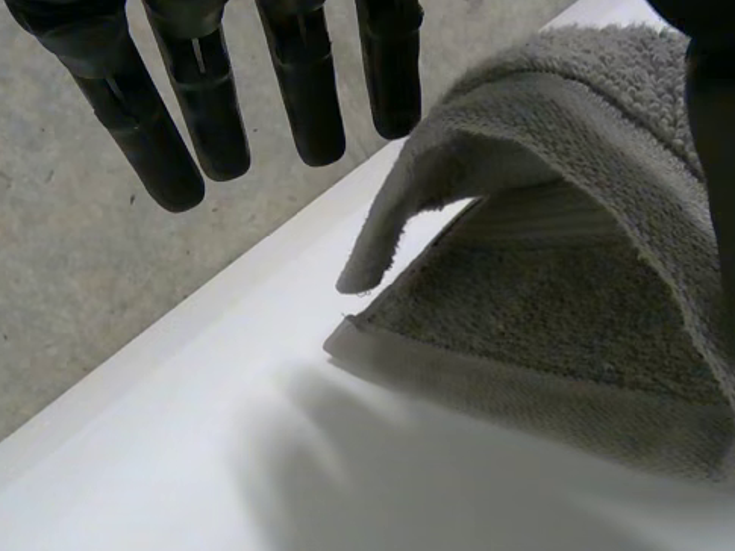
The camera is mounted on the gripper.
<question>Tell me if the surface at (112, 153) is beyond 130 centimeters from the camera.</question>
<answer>Nope.</answer>
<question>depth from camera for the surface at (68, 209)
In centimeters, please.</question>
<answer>Around 52.8 centimeters.</answer>
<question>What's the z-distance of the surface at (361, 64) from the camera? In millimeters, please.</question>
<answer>Around 625 millimeters.</answer>
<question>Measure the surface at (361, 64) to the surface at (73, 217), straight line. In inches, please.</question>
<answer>Around 12.4 inches.</answer>
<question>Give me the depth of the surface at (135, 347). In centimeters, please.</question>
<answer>Around 52.1 centimeters.</answer>
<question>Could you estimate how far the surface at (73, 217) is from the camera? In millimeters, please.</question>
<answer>Around 530 millimeters.</answer>
